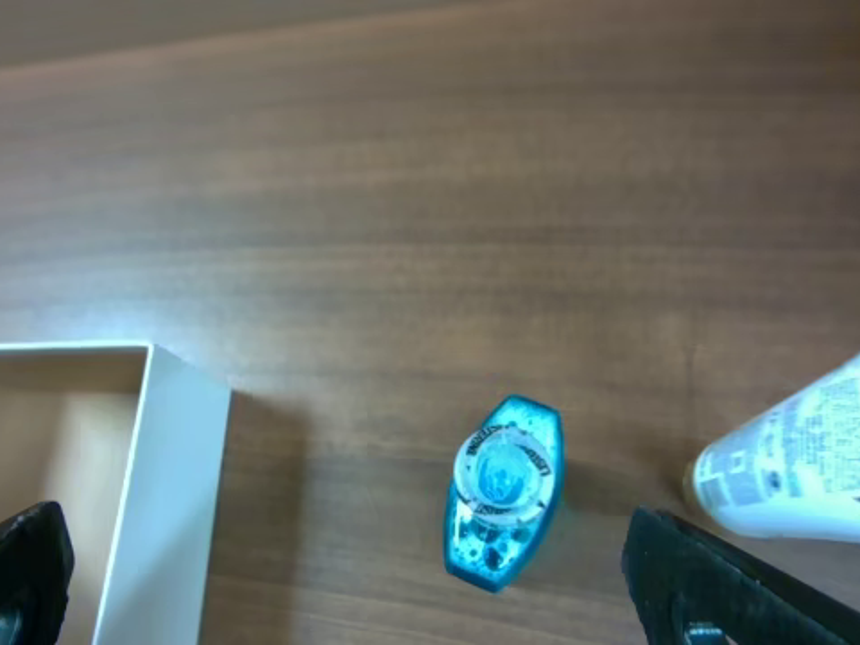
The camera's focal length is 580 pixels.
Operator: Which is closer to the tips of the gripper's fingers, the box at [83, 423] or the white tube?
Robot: The white tube.
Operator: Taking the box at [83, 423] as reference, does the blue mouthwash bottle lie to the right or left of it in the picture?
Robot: Right.
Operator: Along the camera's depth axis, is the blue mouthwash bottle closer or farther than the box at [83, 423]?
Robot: Closer.
